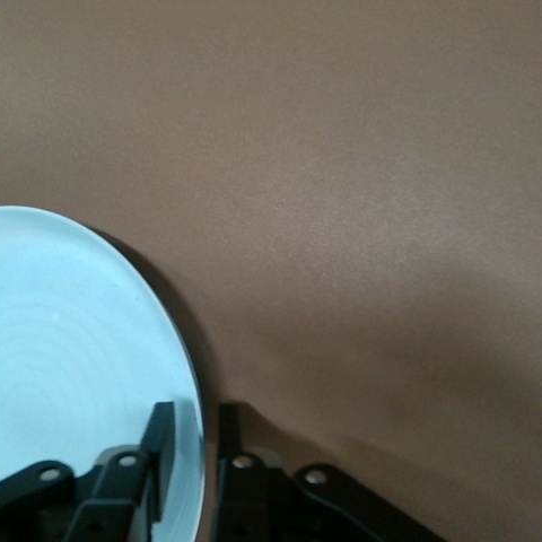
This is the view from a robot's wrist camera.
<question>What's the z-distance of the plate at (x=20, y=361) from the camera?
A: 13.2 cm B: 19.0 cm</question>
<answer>B</answer>
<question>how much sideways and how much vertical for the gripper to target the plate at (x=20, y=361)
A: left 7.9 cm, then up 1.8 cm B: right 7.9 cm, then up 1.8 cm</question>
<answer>A</answer>
